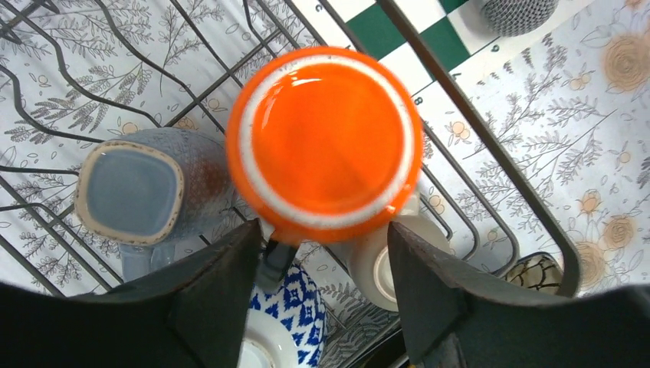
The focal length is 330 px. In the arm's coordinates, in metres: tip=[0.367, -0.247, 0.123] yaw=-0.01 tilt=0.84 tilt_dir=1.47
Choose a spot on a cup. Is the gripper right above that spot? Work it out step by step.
Cup: pixel (323, 133)
Where the gripper would land: (321, 228)
Offset right in the picture ≈ -0.001 m
Offset up in the picture ≈ 0.041 m
Picture right, in the arm's axes = (cos(yaw), sin(yaw)) = (cos(-0.01), sin(-0.01)) = (1.000, -0.010)
Picture up, in the arm's axes = (-sin(yaw), cos(yaw)) = (0.010, 1.000)
Move = offset right · picture right + offset up · picture up = -0.001 · (1.000, -0.010) + 0.041 · (0.010, 1.000) = (-0.001, 0.041) m
Target = tip + move = (0.367, -0.247) + (-0.001, 0.041) = (0.366, -0.206) m
Distance to move = √((-0.001)² + 0.041²) = 0.041 m
Lined up (within 0.02 m)? 0.041 ≥ 0.02, so no
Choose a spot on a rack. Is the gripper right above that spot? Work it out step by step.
Rack: pixel (48, 216)
Where the gripper would land: (321, 228)
Offset right in the picture ≈ -0.194 m
Offset up in the picture ≈ -0.006 m (measured parallel to the ground, though from here the point appears above the landing spot)
Picture right, in the arm's axes = (cos(yaw), sin(yaw)) = (cos(-0.01), sin(-0.01)) = (1.000, -0.010)
Picture up, in the arm's axes = (-sin(yaw), cos(yaw)) = (0.010, 1.000)
Move = offset right · picture right + offset up · picture up = -0.194 · (1.000, -0.010) + (-0.006) · (0.010, 1.000) = (-0.194, -0.004) m
Target = tip + move = (0.367, -0.247) + (-0.194, -0.004) = (0.173, -0.251) m
Distance to move = √((-0.194)² + (-0.004)²) = 0.194 m
Lined up (within 0.02 m)? 0.194 ≥ 0.02, so no
